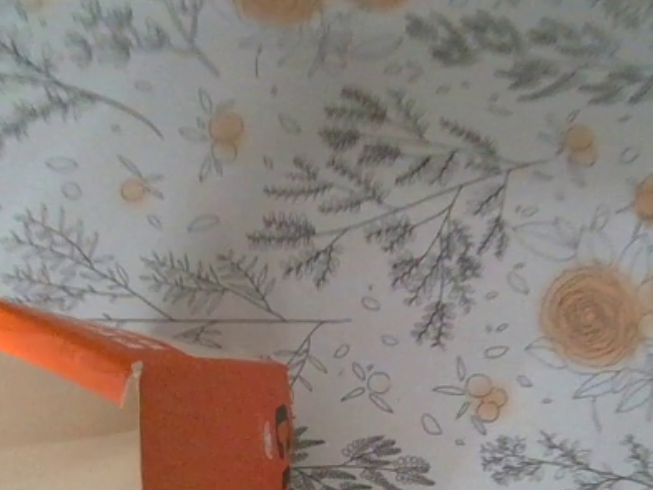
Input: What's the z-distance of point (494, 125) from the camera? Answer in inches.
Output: 10
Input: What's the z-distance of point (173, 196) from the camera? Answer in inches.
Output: 10
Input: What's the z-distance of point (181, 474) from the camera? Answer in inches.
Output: 5
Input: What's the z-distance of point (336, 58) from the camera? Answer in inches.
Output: 10
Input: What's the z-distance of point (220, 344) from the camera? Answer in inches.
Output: 9
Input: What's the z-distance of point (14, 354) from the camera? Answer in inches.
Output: 4
